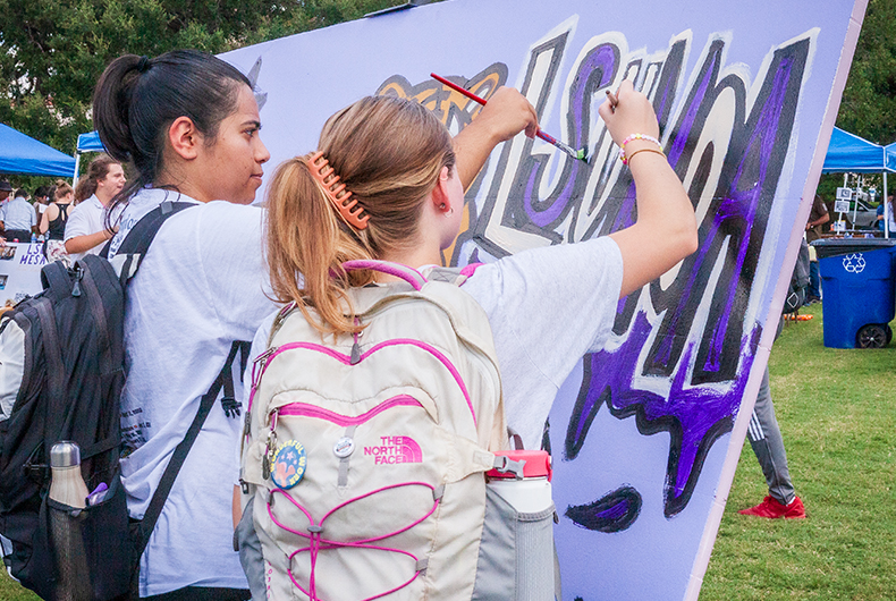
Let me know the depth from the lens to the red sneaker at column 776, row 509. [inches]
167.4 in.
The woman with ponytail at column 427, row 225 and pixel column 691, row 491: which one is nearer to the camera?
The woman with ponytail at column 427, row 225.
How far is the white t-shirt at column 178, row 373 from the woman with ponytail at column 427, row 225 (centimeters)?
51.2 cm.
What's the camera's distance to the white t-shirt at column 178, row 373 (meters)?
2.147 m.
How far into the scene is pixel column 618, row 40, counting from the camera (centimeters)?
277.4 cm.
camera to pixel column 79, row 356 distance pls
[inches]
83.0 in.
